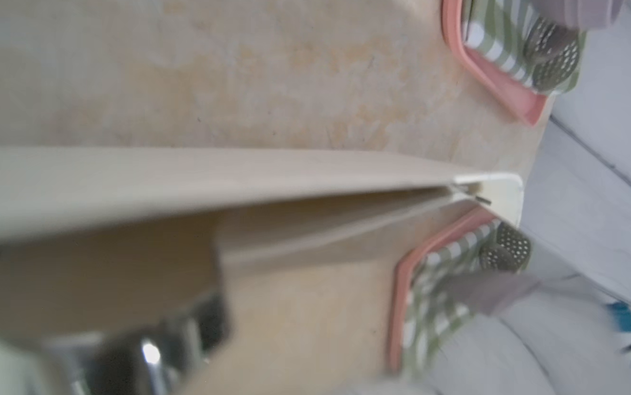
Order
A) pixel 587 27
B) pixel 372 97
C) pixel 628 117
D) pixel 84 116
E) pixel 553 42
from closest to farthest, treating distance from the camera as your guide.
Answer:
pixel 84 116 < pixel 372 97 < pixel 587 27 < pixel 553 42 < pixel 628 117

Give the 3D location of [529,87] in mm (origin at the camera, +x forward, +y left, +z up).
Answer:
(362, -238, 115)

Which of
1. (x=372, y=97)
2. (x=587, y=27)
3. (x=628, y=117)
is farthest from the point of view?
(x=628, y=117)

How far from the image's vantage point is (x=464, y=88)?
0.264 metres

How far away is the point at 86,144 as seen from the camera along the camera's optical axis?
0.089m

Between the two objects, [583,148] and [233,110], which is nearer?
[233,110]

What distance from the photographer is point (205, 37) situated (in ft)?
0.341

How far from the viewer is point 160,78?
98mm

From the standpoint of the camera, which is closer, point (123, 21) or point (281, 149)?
point (123, 21)

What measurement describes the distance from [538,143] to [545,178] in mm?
102

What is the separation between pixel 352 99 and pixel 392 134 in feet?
0.161

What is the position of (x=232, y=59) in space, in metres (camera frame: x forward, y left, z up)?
(0.113, 0.030, 0.046)

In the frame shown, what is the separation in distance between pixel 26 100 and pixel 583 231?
0.756m

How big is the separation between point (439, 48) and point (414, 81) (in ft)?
0.111

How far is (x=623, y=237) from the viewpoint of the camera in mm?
556

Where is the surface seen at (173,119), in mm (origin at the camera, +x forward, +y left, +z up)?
(104, 47, 24)

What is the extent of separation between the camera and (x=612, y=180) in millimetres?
545

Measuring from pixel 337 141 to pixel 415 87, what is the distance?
77 mm

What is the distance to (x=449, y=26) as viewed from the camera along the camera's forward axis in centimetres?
20.6

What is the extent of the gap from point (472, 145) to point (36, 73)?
32.7 centimetres

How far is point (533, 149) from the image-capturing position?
0.530 m

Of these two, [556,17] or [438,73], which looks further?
[556,17]

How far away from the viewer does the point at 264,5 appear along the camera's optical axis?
0.116 m
